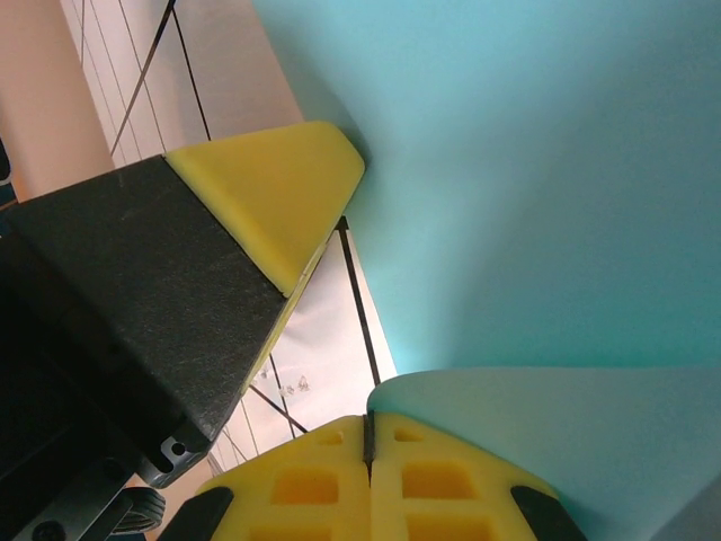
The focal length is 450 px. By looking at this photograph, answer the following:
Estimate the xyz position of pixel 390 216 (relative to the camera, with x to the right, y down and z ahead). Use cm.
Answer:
(0.7, -1.4, 10.6)

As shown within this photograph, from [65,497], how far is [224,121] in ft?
0.461

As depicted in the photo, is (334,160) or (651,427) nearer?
(651,427)

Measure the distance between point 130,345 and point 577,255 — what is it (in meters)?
0.080

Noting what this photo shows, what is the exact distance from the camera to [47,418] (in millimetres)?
85

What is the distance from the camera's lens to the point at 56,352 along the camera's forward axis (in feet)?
0.293

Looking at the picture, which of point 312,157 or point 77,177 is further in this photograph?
point 77,177

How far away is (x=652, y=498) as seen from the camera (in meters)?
0.063

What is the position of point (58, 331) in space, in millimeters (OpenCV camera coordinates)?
(-59, 11, 87)

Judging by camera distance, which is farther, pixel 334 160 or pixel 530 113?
pixel 334 160

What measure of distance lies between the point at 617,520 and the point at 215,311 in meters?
0.075

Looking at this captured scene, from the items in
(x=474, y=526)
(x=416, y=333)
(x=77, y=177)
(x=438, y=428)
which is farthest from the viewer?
(x=77, y=177)

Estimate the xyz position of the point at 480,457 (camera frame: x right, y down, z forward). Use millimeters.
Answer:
(19, 29, 71)

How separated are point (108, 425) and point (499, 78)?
0.330 feet

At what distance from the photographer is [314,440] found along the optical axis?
78 millimetres

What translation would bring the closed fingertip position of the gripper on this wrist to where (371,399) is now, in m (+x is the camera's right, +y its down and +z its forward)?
(0.000, -0.006, 0.008)

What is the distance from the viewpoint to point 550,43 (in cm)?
6.3

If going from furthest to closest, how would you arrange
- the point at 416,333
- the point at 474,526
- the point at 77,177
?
the point at 77,177
the point at 416,333
the point at 474,526

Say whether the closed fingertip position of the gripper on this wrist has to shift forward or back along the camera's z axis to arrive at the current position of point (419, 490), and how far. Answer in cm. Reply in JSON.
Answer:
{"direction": "back", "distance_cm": 2.3}

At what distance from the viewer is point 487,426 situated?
0.078 m

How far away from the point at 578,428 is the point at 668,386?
14mm

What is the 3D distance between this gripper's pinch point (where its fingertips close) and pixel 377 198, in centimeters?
5.5

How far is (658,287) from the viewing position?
6.1cm

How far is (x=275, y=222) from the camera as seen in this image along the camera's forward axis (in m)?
0.086

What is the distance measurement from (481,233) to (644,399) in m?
0.038

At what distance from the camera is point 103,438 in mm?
94

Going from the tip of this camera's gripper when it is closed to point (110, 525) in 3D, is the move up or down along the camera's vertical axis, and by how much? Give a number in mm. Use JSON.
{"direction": "down", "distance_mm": 18}
